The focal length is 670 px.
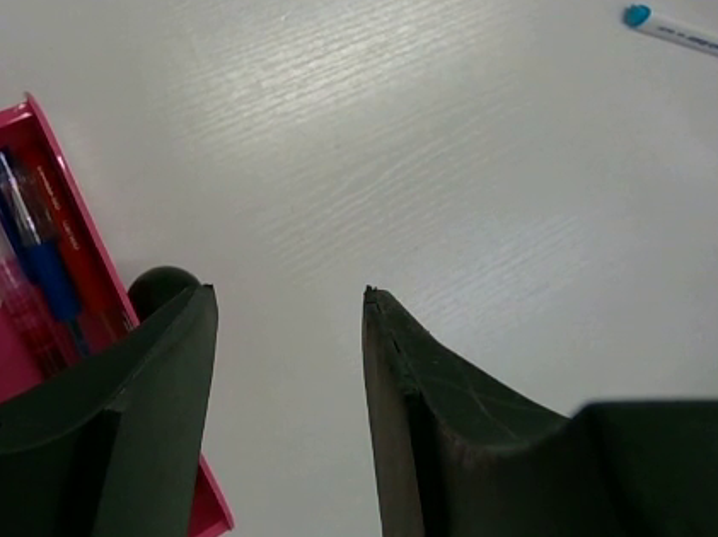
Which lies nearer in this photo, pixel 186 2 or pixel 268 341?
pixel 186 2

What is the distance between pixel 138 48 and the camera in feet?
0.97

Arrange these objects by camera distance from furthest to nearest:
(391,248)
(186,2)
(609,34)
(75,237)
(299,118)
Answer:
1. (609,34)
2. (391,248)
3. (299,118)
4. (186,2)
5. (75,237)

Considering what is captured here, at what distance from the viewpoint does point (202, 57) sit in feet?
1.01

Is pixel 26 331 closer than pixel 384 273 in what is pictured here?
Yes

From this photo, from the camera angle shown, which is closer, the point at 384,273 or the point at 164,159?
the point at 164,159

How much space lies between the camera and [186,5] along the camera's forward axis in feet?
0.99

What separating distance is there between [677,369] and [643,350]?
1.21 inches

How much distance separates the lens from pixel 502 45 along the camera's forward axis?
36.0 centimetres

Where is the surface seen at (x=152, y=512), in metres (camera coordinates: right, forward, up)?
(-0.029, 0.093, -0.034)

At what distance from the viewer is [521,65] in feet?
1.20

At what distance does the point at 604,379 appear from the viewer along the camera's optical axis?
0.42 m

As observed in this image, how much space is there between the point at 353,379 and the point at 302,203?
98 millimetres

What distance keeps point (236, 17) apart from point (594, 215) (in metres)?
0.23

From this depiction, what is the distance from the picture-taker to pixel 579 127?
1.260 feet

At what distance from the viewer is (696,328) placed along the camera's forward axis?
437 mm

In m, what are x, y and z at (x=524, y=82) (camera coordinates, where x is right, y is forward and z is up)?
(0.091, 0.368, 0.103)

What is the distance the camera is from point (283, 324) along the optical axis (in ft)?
1.12

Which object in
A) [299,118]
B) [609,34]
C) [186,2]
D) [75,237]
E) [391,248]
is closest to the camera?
[75,237]

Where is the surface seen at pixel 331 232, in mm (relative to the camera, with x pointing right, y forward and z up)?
(-14, 344, 19)

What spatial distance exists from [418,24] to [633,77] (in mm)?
139

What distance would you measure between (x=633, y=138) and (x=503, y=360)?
0.495ft

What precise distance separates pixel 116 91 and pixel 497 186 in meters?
0.21
